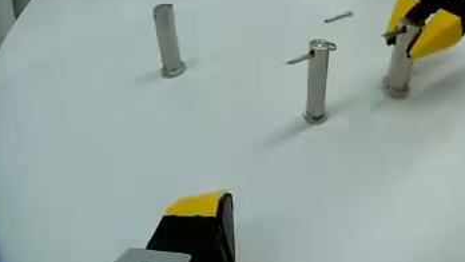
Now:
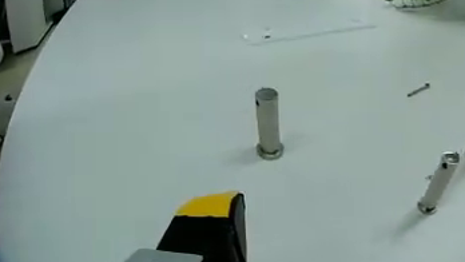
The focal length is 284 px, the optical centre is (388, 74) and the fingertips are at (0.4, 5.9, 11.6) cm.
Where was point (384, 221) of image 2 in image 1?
[269, 126]
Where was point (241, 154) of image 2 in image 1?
[147, 76]
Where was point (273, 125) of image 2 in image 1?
[170, 38]
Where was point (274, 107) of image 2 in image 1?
[170, 20]
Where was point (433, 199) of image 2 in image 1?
[318, 105]
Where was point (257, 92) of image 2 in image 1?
[155, 8]
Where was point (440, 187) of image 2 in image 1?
[319, 87]
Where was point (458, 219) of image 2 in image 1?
[357, 133]
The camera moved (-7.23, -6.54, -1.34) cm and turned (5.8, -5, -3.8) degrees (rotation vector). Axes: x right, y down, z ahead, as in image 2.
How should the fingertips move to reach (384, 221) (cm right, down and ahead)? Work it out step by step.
Match in image 1: (269, 126)
Lens distortion: too large to triangulate
Depth by eye ≈ 20.6 cm
Right of the camera ≈ -0.4 cm
Down from the camera ≈ 11.8 cm
From the fingertips = (right, down, depth) - fingertips = (-0.4, 11.8, 20.6) - (0.4, 5.9, 11.6) = (-0.8, 5.9, 9.0) cm
Would closing now pinch that exact spot? no
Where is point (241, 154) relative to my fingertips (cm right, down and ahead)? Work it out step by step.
Match in image 1: (147, 76)
Lens distortion: too large to triangulate
Depth by eye ≈ 22.8 cm
Right of the camera ≈ -13.5 cm
Down from the camera ≈ 7.4 cm
From the fingertips = (right, down, depth) - fingertips = (-13.5, 7.4, 22.8) - (0.4, 5.9, 11.6) = (-13.9, 1.5, 11.2) cm
Would closing now pinch that exact spot? no
